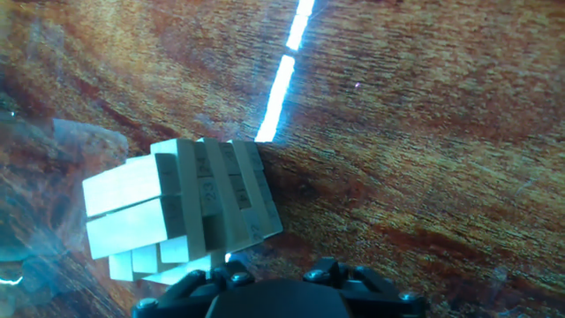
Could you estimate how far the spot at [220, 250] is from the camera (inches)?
10.3 inches

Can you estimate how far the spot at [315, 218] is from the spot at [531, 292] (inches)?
5.4 inches

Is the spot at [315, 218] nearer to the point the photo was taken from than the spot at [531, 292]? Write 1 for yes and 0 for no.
0

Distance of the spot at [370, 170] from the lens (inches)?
10.6 inches

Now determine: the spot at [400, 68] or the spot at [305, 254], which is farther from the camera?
the spot at [305, 254]

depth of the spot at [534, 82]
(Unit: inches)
8.6 inches

